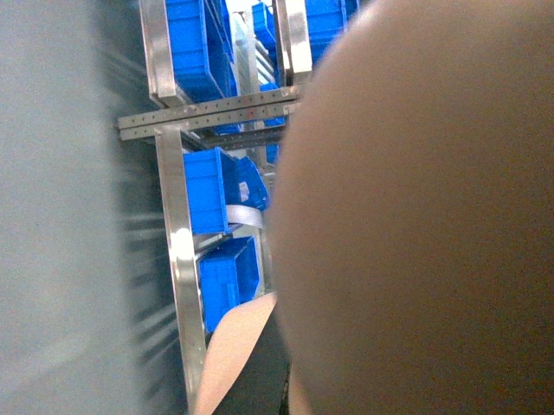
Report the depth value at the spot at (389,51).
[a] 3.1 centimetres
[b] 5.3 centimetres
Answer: b
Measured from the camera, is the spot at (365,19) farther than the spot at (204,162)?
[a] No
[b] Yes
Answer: a
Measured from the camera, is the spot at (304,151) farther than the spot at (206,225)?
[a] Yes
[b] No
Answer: b
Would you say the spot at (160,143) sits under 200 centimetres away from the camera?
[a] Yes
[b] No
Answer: a
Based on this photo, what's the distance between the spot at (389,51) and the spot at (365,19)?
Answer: 1.1 centimetres
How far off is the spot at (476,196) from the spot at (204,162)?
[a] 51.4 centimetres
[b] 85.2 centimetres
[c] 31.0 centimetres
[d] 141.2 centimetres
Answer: d
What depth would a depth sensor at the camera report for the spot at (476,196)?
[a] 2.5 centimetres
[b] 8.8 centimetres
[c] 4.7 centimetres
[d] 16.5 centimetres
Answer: c
